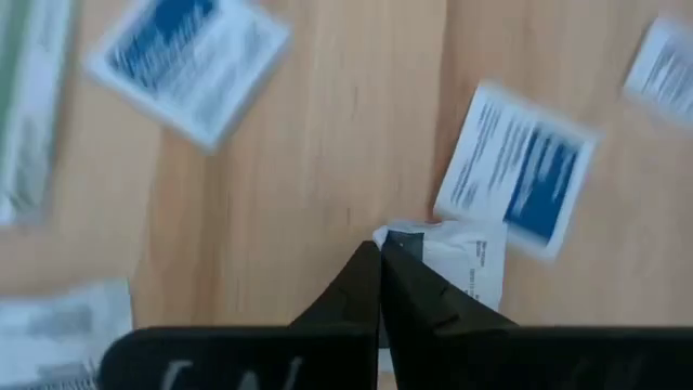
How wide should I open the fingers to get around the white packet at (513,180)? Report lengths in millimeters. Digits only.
48
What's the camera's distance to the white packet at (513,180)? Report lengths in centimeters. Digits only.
12.4
